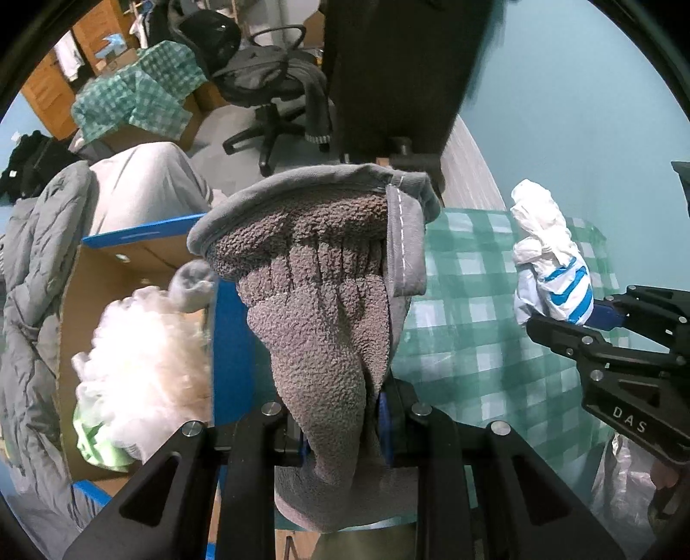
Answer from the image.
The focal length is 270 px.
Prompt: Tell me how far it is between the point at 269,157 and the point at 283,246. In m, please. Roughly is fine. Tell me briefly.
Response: The point at 269,157 and the point at 283,246 are 1.31 m apart.

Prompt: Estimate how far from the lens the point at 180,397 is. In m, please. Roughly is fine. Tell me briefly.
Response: The point at 180,397 lies at roughly 0.17 m from the camera.

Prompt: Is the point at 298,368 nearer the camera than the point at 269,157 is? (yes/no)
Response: yes

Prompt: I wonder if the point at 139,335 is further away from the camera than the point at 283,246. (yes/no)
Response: yes

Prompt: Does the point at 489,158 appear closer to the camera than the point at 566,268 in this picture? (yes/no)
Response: no

